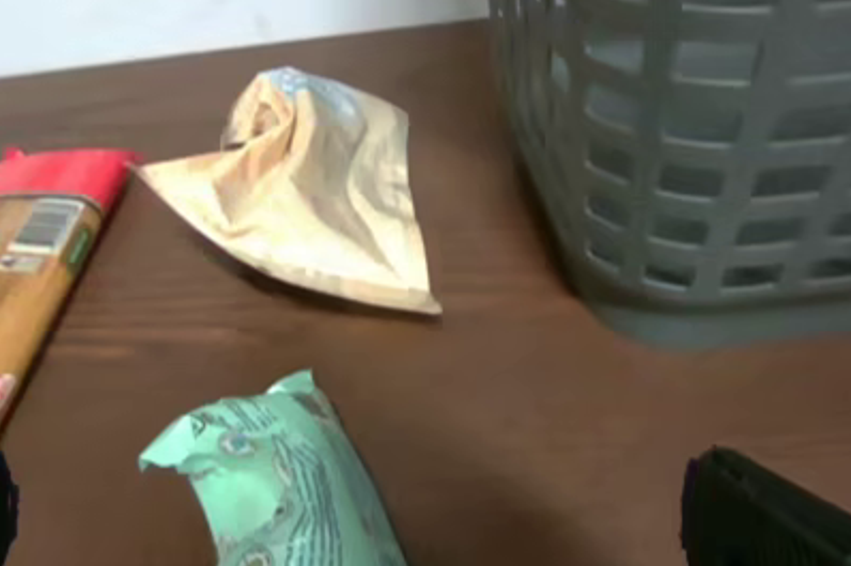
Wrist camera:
the mint green packet position wrt fingertips:
Left by 1.0 cm / down by 9.6 cm / forward by 6.7 cm
finger-to-basket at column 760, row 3 gap:
18.2 cm
